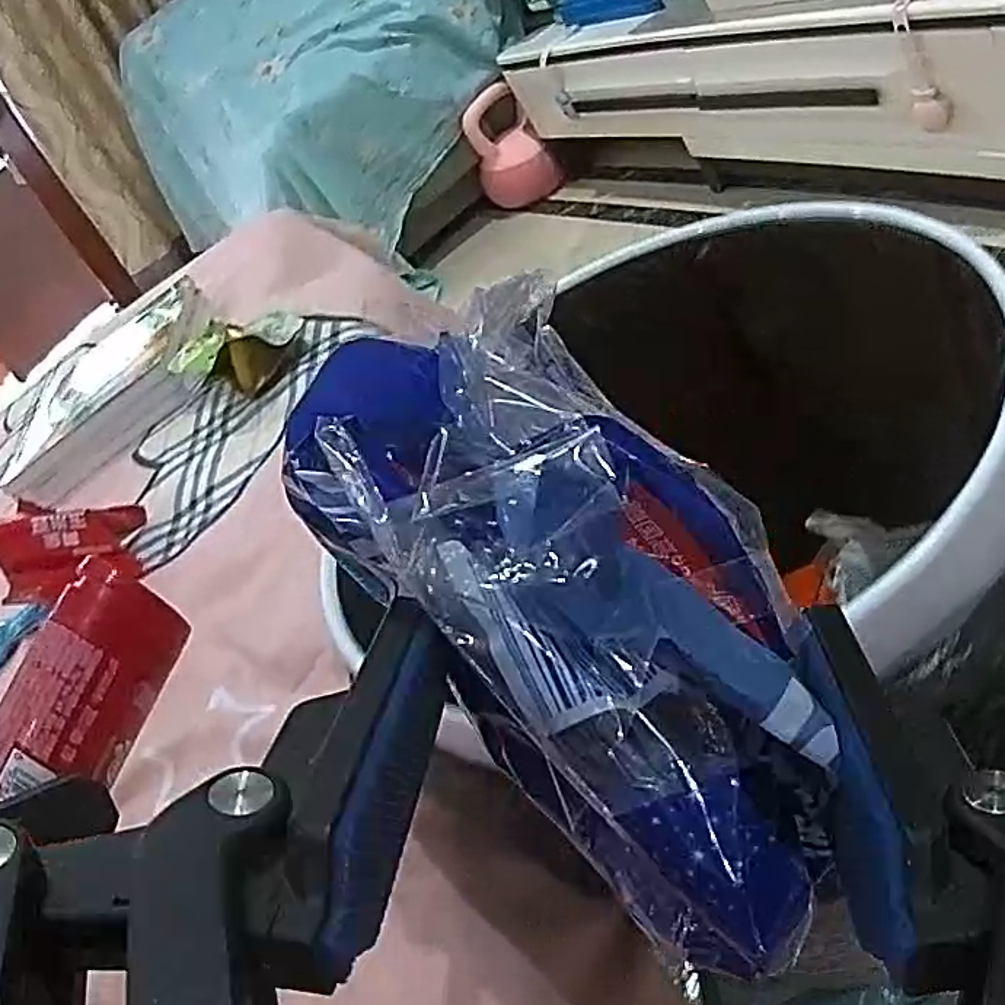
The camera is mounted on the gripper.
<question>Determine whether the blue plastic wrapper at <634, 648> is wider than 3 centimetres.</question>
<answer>Yes.</answer>
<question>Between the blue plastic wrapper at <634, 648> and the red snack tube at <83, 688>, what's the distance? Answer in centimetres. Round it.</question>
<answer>15 centimetres.</answer>
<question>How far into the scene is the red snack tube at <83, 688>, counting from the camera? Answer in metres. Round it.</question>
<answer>0.17 metres.</answer>
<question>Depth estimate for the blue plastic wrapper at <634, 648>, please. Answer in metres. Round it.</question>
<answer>0.09 metres.</answer>
